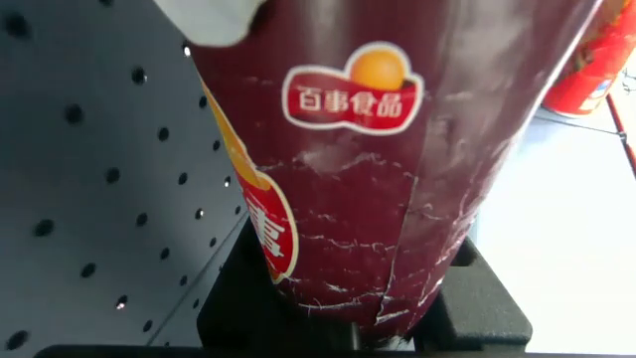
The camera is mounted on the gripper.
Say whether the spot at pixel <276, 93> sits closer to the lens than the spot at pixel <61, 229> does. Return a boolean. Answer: True
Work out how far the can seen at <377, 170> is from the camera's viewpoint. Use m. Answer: 0.046 meters.
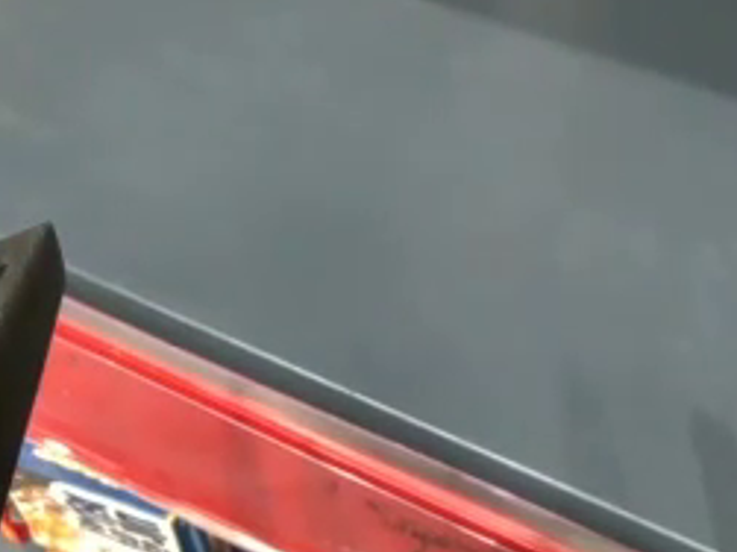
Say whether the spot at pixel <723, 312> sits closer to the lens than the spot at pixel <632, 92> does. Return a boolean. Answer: True
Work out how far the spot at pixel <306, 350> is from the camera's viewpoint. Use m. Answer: 0.246 meters.
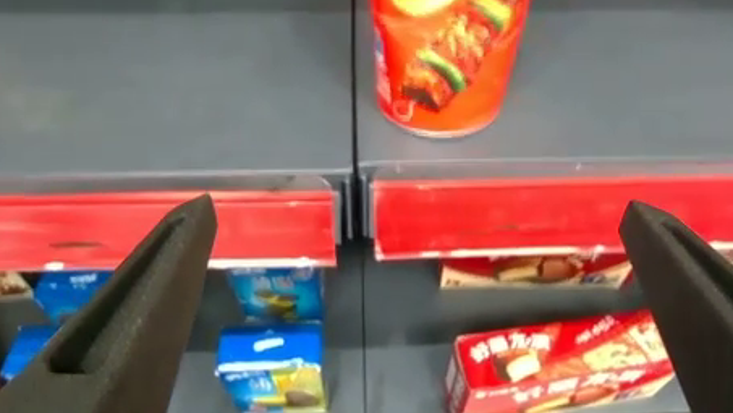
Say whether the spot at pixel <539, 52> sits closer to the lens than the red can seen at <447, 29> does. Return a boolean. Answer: False
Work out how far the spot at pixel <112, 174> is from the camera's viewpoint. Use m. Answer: 0.262 meters.
